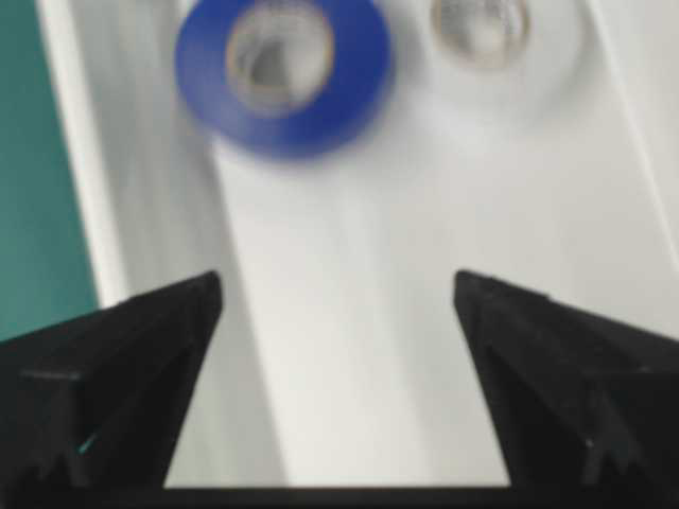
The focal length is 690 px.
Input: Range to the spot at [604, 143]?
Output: 26.1 centimetres, roughly.
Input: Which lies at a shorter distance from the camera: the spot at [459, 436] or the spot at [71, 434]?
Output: The closer one is the spot at [71, 434].
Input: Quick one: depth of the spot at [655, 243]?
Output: 25.7 centimetres.
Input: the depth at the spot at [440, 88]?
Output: It's about 24.3 centimetres away.
